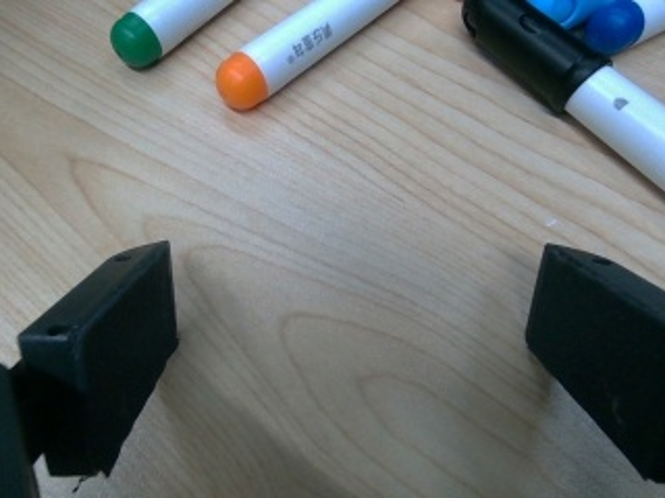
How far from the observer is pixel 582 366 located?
3.06 inches

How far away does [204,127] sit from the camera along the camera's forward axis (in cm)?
12.9

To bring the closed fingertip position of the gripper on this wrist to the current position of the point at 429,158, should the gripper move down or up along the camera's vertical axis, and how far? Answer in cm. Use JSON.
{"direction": "up", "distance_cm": 3.1}

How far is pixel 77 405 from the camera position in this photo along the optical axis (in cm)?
5.9

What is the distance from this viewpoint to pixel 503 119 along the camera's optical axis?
13.5cm

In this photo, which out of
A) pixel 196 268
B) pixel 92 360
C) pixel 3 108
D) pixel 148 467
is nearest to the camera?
pixel 92 360

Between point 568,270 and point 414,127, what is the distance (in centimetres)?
6.7

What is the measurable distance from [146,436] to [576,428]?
89mm

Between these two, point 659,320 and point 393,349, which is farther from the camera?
point 393,349

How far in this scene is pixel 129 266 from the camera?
0.076 meters

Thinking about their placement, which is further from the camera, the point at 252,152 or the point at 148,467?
the point at 252,152

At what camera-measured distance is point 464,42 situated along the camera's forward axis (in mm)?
150

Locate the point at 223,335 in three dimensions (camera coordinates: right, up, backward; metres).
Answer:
(-0.025, -0.020, -0.101)

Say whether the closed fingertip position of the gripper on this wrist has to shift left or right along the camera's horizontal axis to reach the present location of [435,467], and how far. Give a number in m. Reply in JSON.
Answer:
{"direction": "right", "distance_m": 0.018}

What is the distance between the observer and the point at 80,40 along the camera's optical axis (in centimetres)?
14.4

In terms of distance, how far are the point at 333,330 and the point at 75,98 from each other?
0.105 m

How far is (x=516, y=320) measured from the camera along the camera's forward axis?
0.350 ft

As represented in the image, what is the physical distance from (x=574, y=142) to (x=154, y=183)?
0.118 m

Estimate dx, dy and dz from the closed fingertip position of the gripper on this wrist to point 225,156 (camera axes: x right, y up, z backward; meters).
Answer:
(-0.032, 0.032, -0.012)

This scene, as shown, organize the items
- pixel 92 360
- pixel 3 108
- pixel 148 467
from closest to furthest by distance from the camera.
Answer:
1. pixel 92 360
2. pixel 148 467
3. pixel 3 108

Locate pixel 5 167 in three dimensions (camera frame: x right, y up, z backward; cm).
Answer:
(-9.1, 2.3, -11.9)

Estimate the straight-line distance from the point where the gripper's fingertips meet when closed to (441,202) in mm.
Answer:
33

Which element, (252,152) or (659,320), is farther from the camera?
(252,152)

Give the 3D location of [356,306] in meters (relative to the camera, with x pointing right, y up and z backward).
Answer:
(0.005, -0.013, -0.106)

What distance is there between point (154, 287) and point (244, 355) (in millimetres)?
29

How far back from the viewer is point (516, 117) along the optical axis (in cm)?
13.6

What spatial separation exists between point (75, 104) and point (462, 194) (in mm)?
116
